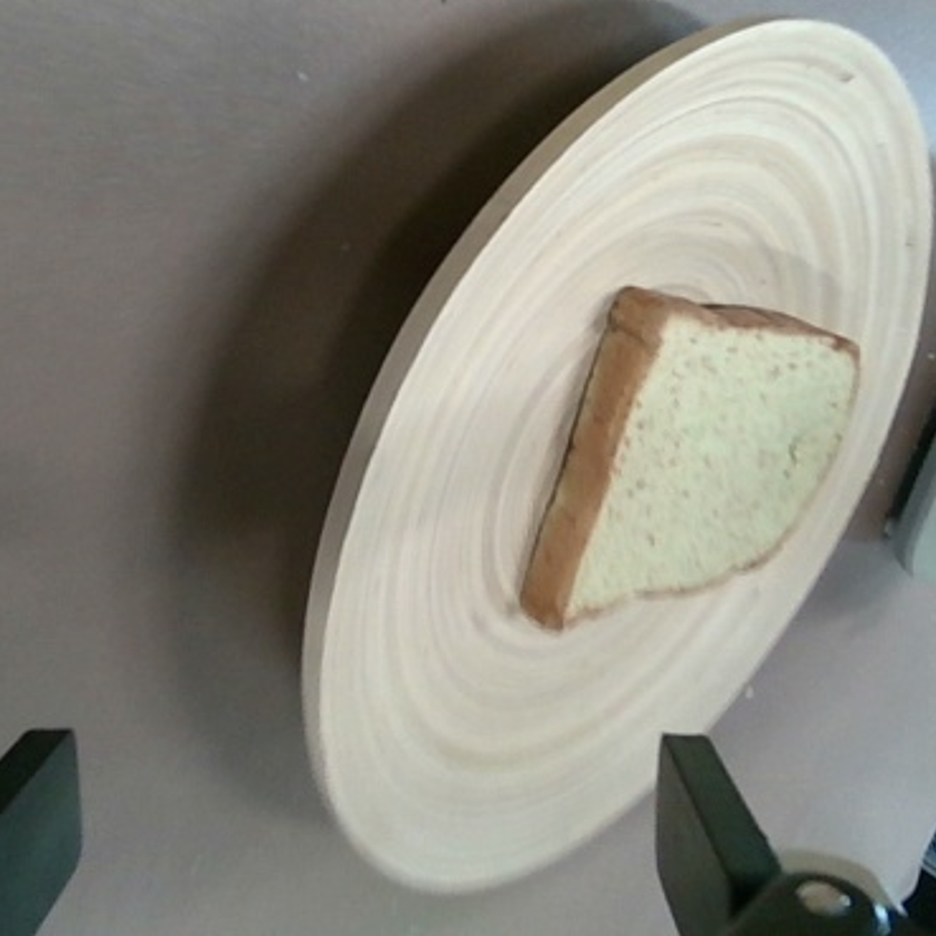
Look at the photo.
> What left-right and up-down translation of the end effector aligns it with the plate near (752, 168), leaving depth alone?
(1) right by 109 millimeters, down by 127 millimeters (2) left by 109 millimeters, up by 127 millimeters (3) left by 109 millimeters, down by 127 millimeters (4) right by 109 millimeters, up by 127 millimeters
(4)
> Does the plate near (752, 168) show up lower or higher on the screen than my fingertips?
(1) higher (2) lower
(1)
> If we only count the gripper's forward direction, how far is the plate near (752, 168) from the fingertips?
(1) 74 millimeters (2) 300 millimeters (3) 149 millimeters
(3)
